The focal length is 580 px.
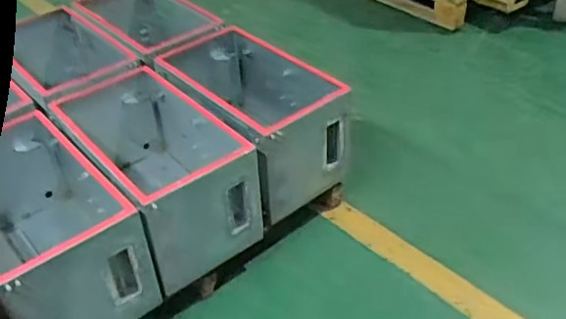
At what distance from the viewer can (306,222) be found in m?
1.593

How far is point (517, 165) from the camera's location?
5.770 ft

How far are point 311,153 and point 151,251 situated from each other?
491mm

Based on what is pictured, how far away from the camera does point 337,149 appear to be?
1547mm

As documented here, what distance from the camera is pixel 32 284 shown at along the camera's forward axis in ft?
3.484

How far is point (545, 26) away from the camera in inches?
93.63

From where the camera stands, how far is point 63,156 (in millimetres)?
1464

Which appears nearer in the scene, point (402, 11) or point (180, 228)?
point (180, 228)

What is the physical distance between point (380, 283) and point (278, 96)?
633 millimetres

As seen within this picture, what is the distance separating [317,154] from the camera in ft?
4.952

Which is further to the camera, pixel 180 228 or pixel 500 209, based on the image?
pixel 500 209

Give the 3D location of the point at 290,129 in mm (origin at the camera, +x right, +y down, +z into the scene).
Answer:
(18, -72, 1395)

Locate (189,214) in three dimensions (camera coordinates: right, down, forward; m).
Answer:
(-0.200, 0.118, 1.242)

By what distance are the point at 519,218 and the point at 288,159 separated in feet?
2.482

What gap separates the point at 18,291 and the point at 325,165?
31.75 inches

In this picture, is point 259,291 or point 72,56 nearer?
point 259,291

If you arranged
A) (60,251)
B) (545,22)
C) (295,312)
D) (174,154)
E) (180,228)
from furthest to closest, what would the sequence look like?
(545,22) > (174,154) > (295,312) > (180,228) > (60,251)

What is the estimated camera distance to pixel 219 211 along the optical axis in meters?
1.316

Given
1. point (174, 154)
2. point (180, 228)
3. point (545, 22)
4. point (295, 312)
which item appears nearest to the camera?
point (180, 228)

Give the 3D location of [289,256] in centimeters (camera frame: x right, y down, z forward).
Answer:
(1.6, 25.2, 150.5)

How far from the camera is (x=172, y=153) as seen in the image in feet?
5.419

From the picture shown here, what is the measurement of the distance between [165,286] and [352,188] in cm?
60.3

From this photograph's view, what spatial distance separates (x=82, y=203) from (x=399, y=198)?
0.889 meters
